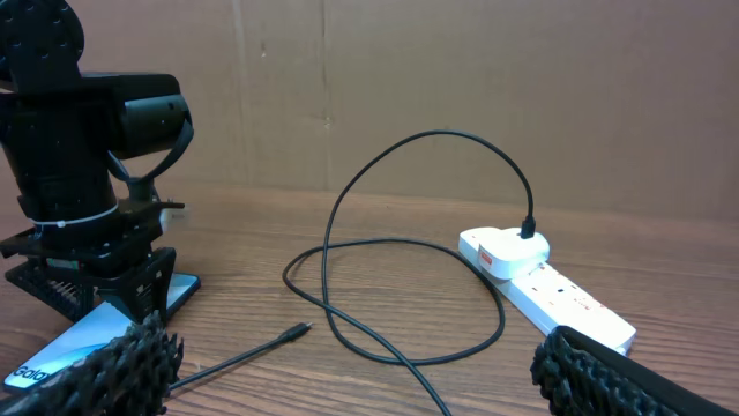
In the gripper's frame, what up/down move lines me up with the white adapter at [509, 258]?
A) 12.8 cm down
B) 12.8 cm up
A)

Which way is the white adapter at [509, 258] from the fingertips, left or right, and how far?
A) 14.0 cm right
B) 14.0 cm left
A)

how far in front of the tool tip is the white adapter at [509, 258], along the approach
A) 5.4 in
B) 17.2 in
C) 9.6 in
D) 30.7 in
C)

